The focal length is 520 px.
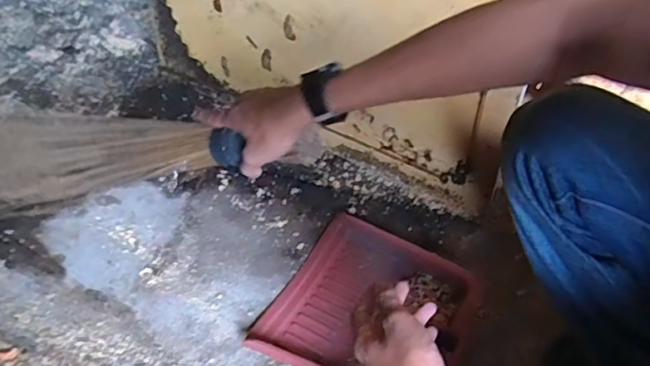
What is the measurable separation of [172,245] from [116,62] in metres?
0.578

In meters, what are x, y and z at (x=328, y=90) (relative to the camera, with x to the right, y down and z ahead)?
(0.005, -0.082, 0.468)

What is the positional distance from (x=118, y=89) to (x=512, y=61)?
1.021 metres

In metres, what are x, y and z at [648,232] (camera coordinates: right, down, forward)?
(0.264, 0.040, 0.398)

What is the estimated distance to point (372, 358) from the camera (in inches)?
14.96

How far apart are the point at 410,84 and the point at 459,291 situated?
402 millimetres

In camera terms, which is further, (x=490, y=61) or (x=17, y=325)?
(x=17, y=325)

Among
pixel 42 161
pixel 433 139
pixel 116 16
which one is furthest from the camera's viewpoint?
pixel 116 16

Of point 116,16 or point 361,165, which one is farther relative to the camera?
point 116,16

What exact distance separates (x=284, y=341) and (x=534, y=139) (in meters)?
0.474

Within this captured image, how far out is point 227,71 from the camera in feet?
3.488

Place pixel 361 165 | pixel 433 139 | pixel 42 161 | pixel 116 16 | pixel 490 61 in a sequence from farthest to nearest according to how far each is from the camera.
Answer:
pixel 116 16 > pixel 361 165 > pixel 433 139 > pixel 42 161 > pixel 490 61

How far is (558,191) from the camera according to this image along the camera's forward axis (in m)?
0.423

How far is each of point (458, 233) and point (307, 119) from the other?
17.83 inches

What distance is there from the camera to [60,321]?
0.833m

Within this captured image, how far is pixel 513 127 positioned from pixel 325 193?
1.623ft

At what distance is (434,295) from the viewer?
751 mm

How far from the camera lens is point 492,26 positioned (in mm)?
380

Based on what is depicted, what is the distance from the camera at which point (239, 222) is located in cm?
91.6

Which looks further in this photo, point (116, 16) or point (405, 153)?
point (116, 16)

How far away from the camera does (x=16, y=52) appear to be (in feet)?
4.338

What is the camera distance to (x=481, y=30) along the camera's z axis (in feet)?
1.261

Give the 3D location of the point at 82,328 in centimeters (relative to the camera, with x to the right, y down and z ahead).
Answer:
(-36.9, 22.5, 82.0)
